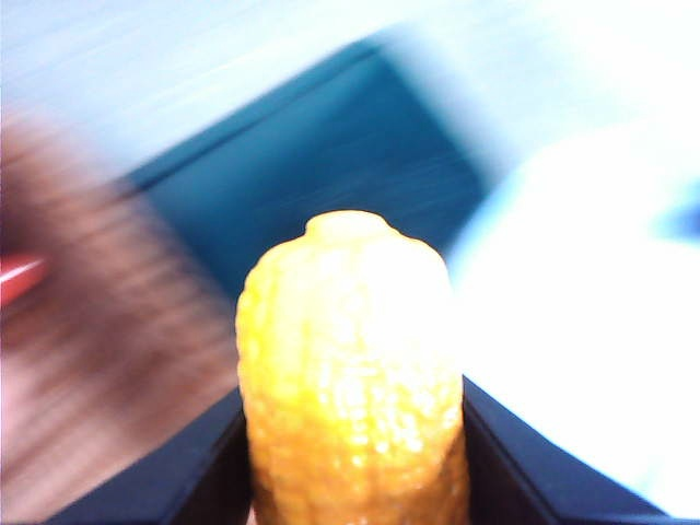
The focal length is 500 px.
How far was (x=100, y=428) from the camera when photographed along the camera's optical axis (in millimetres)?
237

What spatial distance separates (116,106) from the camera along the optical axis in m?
0.300

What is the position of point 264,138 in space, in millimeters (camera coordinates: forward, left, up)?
(330, 63, 83)

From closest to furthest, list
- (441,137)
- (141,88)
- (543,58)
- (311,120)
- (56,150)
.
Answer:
1. (56,150)
2. (141,88)
3. (311,120)
4. (441,137)
5. (543,58)

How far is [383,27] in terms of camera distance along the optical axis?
412mm

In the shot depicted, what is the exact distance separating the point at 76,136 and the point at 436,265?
267 millimetres

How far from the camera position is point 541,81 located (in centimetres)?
48.0

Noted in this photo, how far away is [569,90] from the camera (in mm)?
492

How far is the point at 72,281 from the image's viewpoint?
0.234 metres

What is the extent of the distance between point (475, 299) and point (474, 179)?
9.9 cm

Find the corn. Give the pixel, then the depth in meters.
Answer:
(350,373), 0.079 meters

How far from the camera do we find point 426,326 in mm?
86

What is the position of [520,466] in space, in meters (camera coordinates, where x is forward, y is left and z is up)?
(0.078, -0.025, -0.032)

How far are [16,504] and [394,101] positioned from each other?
341mm

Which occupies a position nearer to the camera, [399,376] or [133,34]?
[399,376]

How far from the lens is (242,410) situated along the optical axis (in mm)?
98

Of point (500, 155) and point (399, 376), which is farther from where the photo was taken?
point (500, 155)

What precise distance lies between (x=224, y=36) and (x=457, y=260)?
230 millimetres
